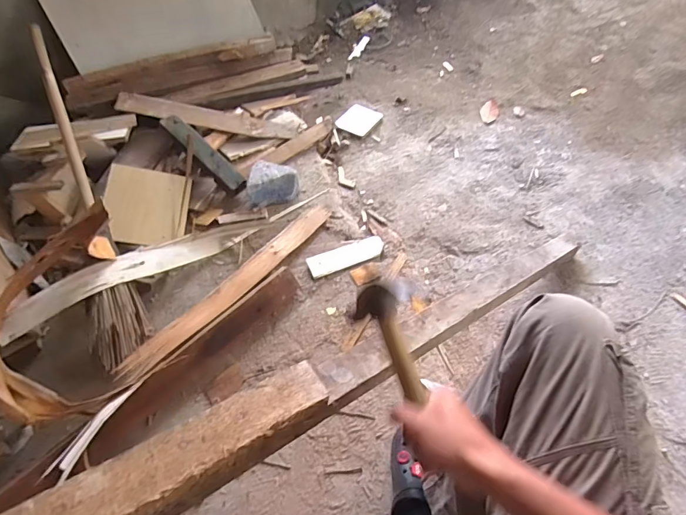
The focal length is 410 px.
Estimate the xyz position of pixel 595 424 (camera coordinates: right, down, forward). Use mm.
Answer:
(252, 166, 412)

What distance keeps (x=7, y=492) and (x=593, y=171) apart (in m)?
1.568

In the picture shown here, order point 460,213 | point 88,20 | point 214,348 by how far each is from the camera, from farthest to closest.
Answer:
point 88,20
point 460,213
point 214,348

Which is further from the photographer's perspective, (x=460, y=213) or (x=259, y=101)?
(x=259, y=101)

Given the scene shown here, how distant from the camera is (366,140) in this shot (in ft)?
4.498

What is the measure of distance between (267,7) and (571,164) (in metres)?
1.277

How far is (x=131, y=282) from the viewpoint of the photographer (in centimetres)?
94.8

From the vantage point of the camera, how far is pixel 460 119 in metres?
1.404

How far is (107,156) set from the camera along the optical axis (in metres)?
1.136

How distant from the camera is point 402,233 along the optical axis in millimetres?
1122

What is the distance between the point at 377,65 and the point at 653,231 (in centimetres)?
110.1

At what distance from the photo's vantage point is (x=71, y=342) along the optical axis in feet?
3.230

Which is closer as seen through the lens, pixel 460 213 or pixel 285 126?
pixel 460 213

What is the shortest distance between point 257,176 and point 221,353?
0.494 m

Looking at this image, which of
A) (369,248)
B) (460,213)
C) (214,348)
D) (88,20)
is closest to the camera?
(214,348)

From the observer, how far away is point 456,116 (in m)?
1.417

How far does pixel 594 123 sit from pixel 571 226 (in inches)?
18.81

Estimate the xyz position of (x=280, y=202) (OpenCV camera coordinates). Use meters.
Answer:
(-0.175, -0.153, 1.152)

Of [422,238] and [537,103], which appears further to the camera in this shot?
[537,103]

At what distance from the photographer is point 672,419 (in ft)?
2.678

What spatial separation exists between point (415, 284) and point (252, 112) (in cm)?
80.8

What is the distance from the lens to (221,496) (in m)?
0.751

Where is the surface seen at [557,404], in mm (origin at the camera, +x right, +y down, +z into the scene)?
(227, 156, 436)
